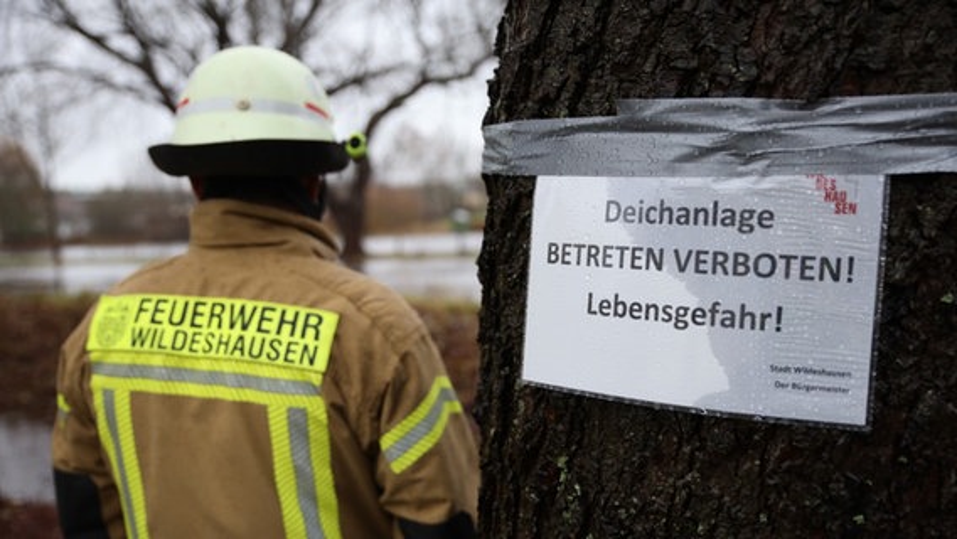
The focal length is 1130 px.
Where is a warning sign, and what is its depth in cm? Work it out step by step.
Position in the image: (708, 290)
Opposite edges: (529, 283), (876, 300)
Span in the image = sqrt((876 - 529)^2 + (300 - 283)^2) = 347 px
Actual span ≈ 31.0 cm
Depth = focal length * actual span / span in the image = 1130 * 31.0 / 347 = 101.0 cm
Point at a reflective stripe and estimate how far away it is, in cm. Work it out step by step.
Position in the image: (204, 378)
Opposite edges: (93, 368), (315, 389)
Span in the image = sqrt((315 - 93)^2 + (389 - 368)^2) = 223 px
Actual span ≈ 28.7 cm
Depth = focal length * actual span / span in the image = 1130 * 28.7 / 223 = 145.4 cm
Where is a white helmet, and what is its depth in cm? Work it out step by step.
Position in the image: (251, 120)
Opposite edges: (150, 149), (331, 117)
Span in the image = sqrt((331 - 150)^2 + (149 - 117)^2) = 184 px
Actual span ≈ 27.1 cm
Depth = focal length * actual span / span in the image = 1130 * 27.1 / 184 = 166.4 cm
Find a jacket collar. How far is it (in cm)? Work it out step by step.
Position in the image: (256, 228)
Opposite edges: (191, 219), (336, 241)
Span in the image = sqrt((336 - 191)^2 + (241 - 219)^2) = 147 px
Actual span ≈ 20.1 cm
Depth = focal length * actual span / span in the image = 1130 * 20.1 / 147 = 154.5 cm
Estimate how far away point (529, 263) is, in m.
1.09
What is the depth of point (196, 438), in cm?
144.2
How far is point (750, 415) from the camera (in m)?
1.00
